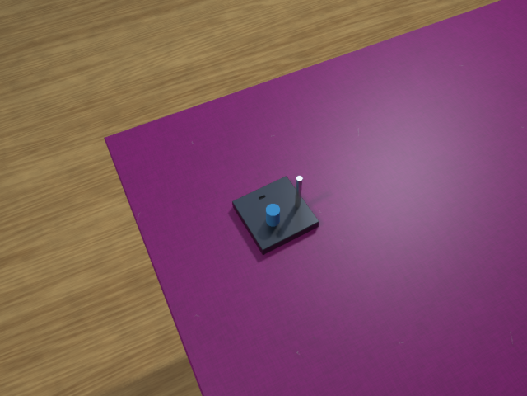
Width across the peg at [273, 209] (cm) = 1.8
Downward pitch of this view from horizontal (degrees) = 57
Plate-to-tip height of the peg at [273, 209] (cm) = 2.7
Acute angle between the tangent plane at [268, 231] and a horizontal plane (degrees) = 0
